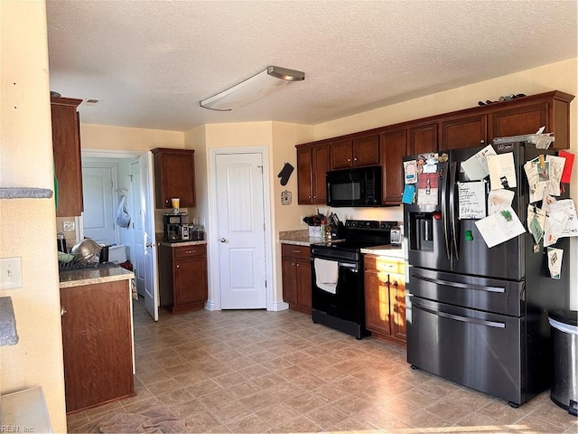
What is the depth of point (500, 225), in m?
2.709
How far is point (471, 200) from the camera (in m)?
2.846
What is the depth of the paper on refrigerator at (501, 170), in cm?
269.7
